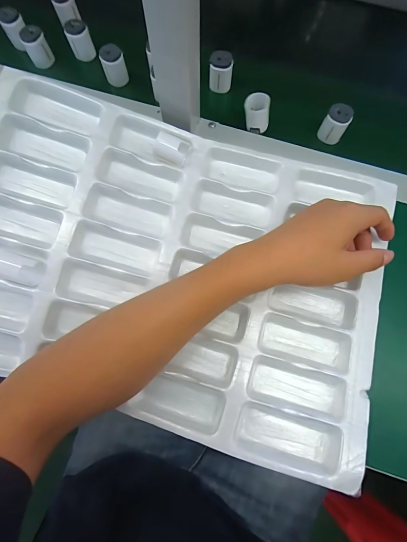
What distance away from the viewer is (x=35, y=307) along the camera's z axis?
299 mm

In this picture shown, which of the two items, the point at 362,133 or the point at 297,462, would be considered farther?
the point at 362,133

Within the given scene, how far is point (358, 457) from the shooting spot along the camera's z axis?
0.829 ft

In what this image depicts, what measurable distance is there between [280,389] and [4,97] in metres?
0.42

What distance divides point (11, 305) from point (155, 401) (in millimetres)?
184

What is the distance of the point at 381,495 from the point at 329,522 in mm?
186

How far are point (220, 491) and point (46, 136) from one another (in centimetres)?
47.2

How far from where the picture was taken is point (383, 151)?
878 millimetres

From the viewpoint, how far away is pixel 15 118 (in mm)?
313

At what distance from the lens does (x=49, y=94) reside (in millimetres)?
320

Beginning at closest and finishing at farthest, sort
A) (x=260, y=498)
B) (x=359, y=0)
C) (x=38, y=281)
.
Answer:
(x=38, y=281)
(x=260, y=498)
(x=359, y=0)

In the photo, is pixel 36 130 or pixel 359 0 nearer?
pixel 36 130

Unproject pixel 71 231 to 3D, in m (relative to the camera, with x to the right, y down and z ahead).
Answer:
(-0.141, -0.042, 0.309)

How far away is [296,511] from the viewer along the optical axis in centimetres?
37.1

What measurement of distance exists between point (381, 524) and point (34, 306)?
3.001ft

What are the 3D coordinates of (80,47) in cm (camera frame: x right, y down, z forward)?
(-16.8, -30.6, 39.8)

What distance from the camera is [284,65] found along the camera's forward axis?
2.907ft

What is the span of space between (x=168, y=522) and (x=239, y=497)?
94mm

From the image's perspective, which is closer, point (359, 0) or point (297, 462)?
point (297, 462)

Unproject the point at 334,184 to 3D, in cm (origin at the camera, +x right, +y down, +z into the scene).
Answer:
(15.7, -10.3, 34.7)

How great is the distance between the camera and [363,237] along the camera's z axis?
0.31m

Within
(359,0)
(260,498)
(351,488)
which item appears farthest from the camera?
(359,0)

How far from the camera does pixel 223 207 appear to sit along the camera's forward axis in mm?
350
